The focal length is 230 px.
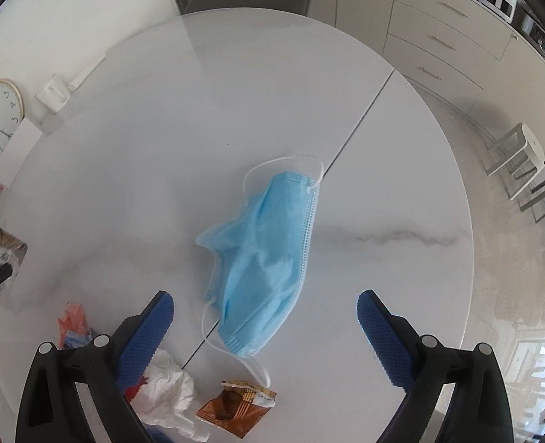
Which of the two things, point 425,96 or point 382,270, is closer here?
point 382,270

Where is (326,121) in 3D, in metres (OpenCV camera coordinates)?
(0.061, -0.112, 0.237)

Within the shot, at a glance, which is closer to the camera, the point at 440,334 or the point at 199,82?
the point at 440,334

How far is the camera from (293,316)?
0.571ft

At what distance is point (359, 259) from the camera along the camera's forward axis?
0.609 ft

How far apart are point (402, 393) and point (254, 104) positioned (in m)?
0.348

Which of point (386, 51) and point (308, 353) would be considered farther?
point (386, 51)

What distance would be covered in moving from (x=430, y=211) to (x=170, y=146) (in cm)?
29.6

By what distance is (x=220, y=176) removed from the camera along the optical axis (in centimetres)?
22.3

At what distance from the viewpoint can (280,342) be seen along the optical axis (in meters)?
0.168

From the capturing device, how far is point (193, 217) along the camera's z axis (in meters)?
0.210

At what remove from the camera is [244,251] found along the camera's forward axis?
13.6cm

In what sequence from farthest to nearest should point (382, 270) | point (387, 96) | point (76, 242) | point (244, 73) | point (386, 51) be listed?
1. point (386, 51)
2. point (244, 73)
3. point (387, 96)
4. point (76, 242)
5. point (382, 270)

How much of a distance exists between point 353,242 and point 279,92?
20.2cm

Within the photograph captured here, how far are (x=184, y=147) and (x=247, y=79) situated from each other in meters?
0.134

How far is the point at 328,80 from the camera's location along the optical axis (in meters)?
0.264

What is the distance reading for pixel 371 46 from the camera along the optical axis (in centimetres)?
123.1

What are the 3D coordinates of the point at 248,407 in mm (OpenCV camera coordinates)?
(-17, 142, 133)

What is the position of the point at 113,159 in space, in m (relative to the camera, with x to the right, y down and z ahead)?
(-0.215, -0.087, 0.249)

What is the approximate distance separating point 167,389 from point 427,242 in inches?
10.43

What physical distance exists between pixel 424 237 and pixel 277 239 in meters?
0.148

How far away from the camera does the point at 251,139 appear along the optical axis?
235 mm

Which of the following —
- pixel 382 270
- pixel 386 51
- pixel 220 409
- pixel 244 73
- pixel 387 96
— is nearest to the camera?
pixel 220 409
